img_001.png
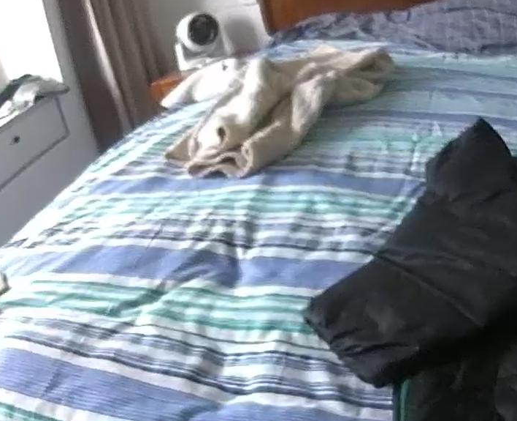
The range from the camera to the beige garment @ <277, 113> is 85.3 centimetres.
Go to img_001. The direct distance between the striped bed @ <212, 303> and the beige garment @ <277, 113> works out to 48.9 centimetres.
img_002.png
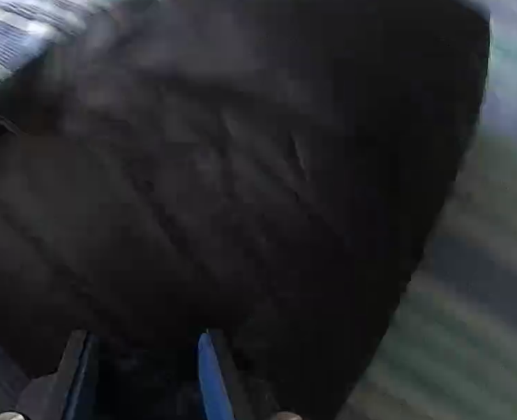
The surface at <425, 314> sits 22.1 centimetres from the camera.
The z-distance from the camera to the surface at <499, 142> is 31.6 centimetres.
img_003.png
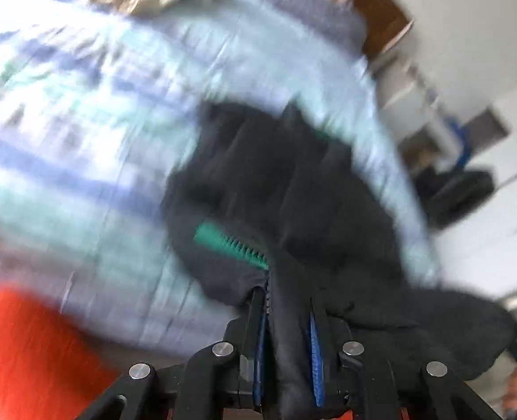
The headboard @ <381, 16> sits 146.0 centimetres from the camera.
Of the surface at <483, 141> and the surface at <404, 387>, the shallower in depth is the surface at <404, 387>.
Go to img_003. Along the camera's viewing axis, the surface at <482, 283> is 161.8 centimetres out.
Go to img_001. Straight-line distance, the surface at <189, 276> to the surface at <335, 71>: 60.7 centimetres.
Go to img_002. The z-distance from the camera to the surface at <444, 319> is 21.9 centimetres.
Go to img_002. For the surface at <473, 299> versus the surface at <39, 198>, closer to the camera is the surface at <39, 198>.
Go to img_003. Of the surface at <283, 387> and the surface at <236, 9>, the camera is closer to the surface at <283, 387>.
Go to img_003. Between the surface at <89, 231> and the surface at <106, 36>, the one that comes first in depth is the surface at <89, 231>.
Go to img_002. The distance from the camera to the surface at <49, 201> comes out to 17.2 centimetres.
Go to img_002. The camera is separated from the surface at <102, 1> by 39.0 centimetres.
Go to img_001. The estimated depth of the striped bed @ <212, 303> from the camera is 46.1 centimetres.
